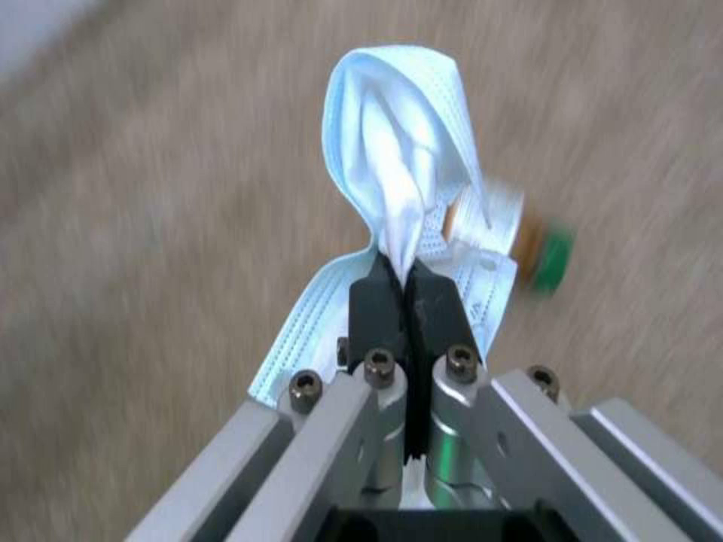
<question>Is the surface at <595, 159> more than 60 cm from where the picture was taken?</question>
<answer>no</answer>
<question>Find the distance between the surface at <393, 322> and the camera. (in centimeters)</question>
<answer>approx. 11.3 cm</answer>
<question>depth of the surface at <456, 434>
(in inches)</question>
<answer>approx. 3.7 in</answer>
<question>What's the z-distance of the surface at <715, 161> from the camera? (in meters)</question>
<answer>approx. 0.302 m</answer>
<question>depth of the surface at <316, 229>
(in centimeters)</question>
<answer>approx. 31.7 cm</answer>
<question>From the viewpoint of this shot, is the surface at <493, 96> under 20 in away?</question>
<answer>yes</answer>
